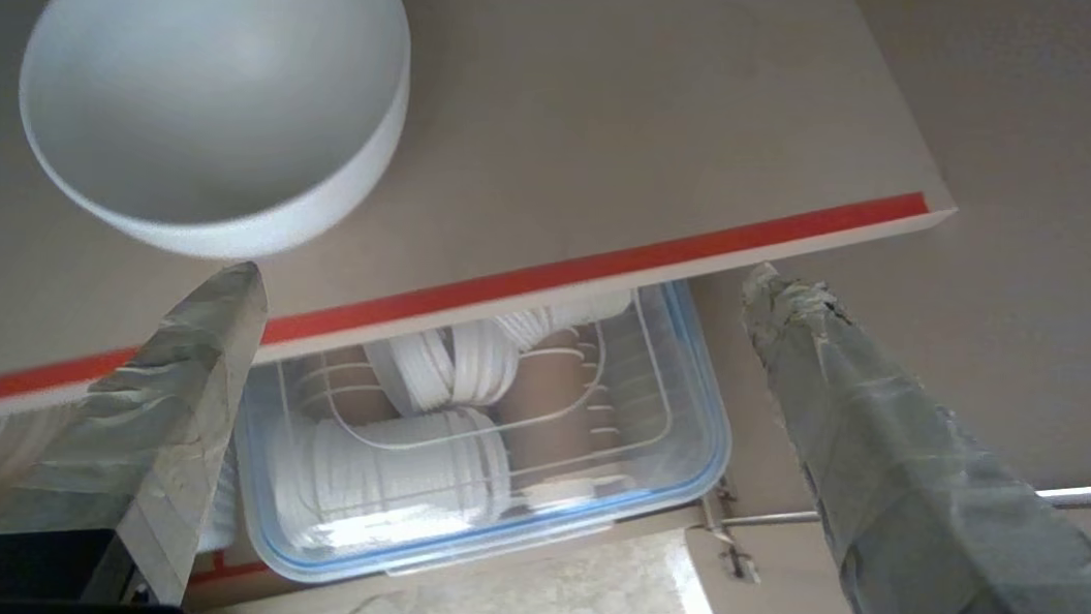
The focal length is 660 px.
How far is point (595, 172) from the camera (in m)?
0.242
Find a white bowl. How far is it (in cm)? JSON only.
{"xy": [214, 73], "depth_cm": 22.3}
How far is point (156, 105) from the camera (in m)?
0.216
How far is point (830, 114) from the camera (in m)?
0.247
